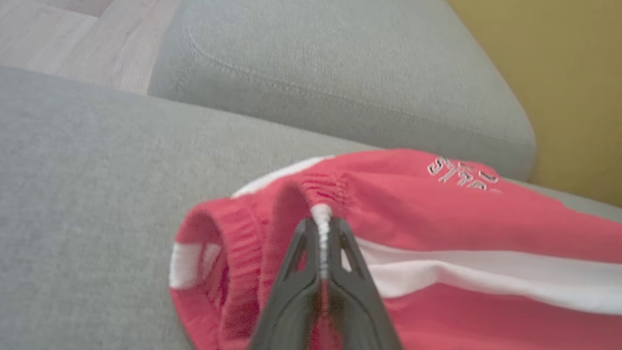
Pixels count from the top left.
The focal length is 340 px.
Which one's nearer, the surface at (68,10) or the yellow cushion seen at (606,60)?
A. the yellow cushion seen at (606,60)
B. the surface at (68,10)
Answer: A. the yellow cushion seen at (606,60)
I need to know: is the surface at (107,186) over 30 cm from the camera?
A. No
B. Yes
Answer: A. No
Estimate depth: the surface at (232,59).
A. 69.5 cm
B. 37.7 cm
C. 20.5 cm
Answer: B. 37.7 cm
